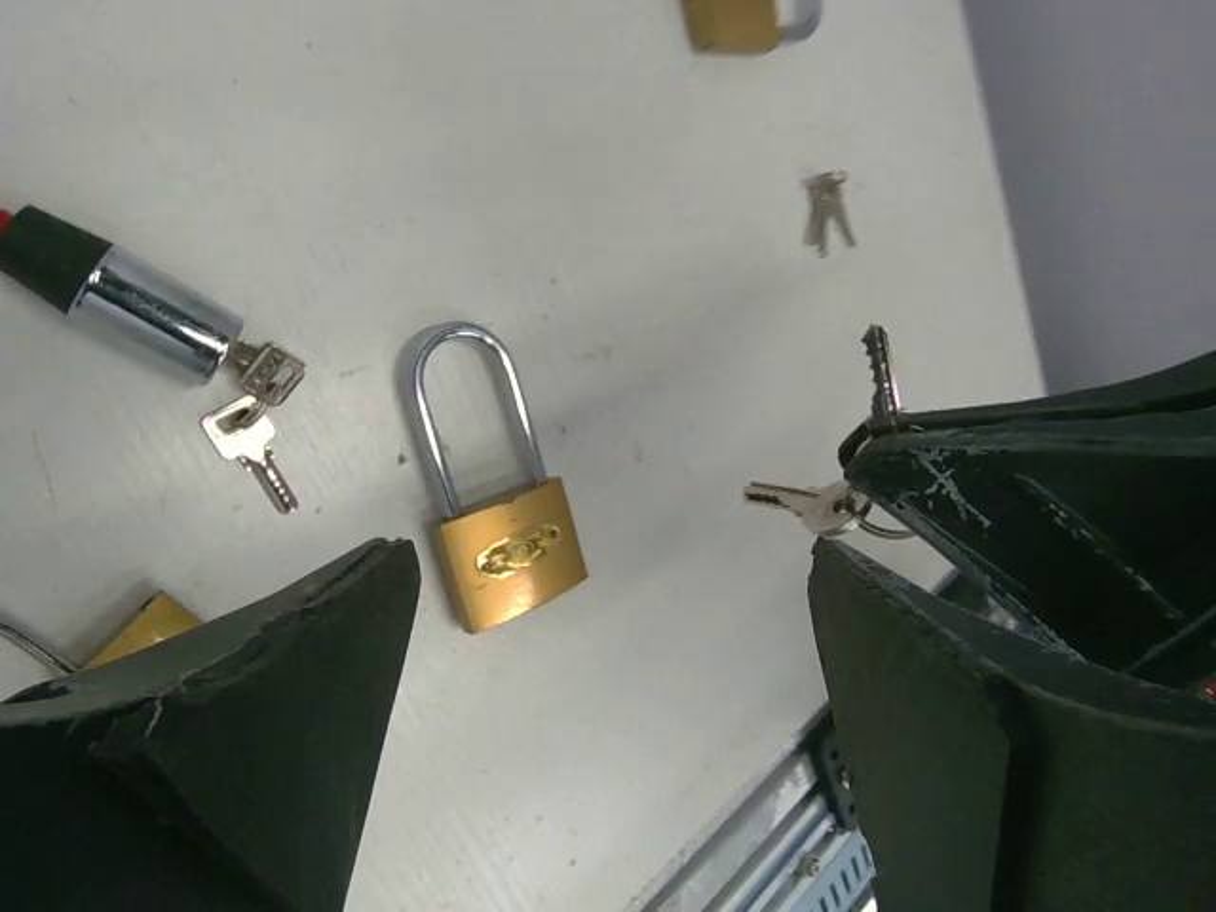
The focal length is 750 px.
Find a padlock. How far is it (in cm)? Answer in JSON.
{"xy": [508, 551], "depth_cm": 28.8}
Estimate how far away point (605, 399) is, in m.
0.33
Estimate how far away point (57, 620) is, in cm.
21.6
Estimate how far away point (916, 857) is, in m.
0.10
